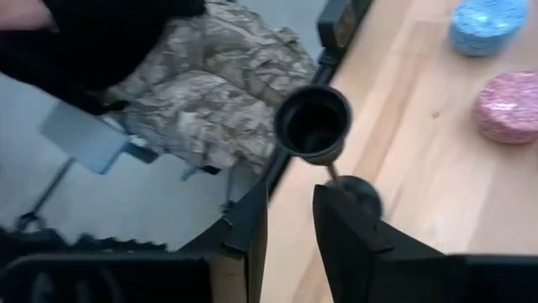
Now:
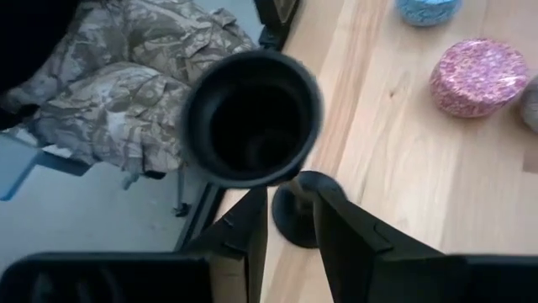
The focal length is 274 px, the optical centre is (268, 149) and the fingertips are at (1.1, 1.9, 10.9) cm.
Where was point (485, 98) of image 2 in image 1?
[523, 126]
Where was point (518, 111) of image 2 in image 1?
out of view
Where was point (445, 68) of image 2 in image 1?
[485, 96]
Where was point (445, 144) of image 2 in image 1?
[481, 165]
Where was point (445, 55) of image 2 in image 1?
[488, 85]
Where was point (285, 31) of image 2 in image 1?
[341, 53]
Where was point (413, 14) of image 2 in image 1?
[463, 45]
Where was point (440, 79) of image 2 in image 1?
[478, 106]
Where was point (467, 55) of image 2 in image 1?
[510, 85]
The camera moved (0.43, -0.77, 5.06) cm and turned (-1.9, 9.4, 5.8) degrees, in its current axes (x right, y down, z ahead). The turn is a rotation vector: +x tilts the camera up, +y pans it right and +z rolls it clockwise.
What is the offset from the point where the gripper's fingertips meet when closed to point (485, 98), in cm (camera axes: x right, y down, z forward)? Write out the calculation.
Match in image 1: (523, 126)
Lens distortion: small
With the camera's turn undone = (523, 126) rotated by (1.9, -9.4, -5.8) degrees = (447, 100)
Parallax in x = 447 - 485 = -38 px
Pixels from centre = 447 - 268 = 179 px
Depth = (focal length · move right - pixels from centre · move ahead) / parallax = (274 · 0.43 - 179 · 5.06) / (-38) = (117.82 - 905.74) / (-38) = -787.92 / (-38) = 20.7 cm
Right of the camera ≈ 16.7 cm
Down from the camera ≈ -4.0 cm
Offset = (right, down, depth) - fingertips = (16.7, -4.0, 20.7) - (1.1, 1.9, 10.9) = (15.6, -5.9, 9.8) cm
Between the fingers? no
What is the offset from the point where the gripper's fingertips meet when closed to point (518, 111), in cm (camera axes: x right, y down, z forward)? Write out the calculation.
Match in image 1: out of view, so can't triangulate
Depth ≈ 23.5 cm
Right of the camera ≈ 21.7 cm
Down from the camera ≈ -3.3 cm
Offset = (right, down, depth) - fingertips = (21.7, -3.3, 23.5) - (1.1, 1.9, 10.9) = (20.6, -5.2, 12.6) cm
Between the fingers? no
